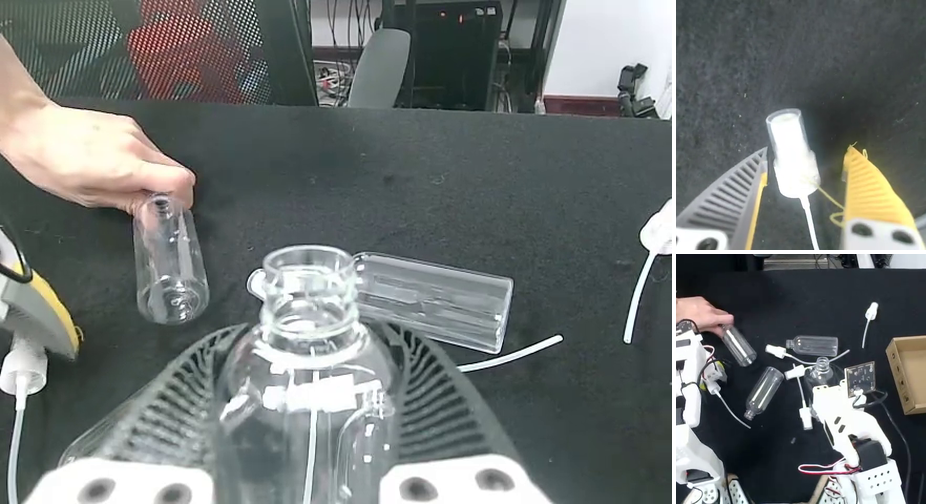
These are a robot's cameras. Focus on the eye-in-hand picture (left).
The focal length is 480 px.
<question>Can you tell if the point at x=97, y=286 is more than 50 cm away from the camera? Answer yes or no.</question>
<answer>No.</answer>
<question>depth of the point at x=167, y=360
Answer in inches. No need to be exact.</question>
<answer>11 in.</answer>
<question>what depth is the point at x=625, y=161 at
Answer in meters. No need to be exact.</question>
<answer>0.32 m.</answer>
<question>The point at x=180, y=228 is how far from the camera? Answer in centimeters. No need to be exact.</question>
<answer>31 cm.</answer>
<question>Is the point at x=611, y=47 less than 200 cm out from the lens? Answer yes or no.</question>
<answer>Yes.</answer>
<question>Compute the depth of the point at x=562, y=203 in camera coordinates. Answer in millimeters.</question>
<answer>304 mm.</answer>
